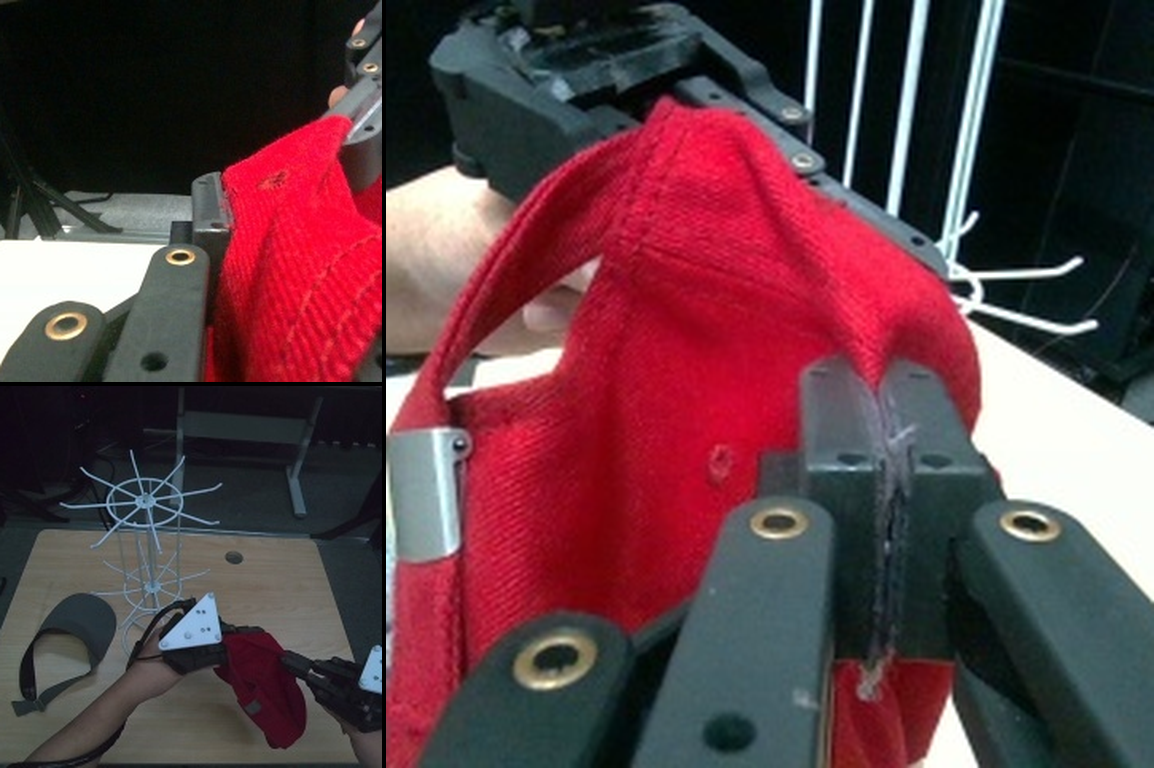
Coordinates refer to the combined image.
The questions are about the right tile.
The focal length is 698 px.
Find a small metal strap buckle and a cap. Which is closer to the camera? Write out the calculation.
Small metal strap buckle: pixel (423, 491), depth ≈ 9.8 cm
Cap: pixel (662, 398), depth ≈ 12.0 cm
Depths: 9.8 < 12.0
Closer to the camera: small metal strap buckle
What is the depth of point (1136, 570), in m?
0.48
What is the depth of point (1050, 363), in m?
1.90
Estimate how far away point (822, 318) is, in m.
0.12
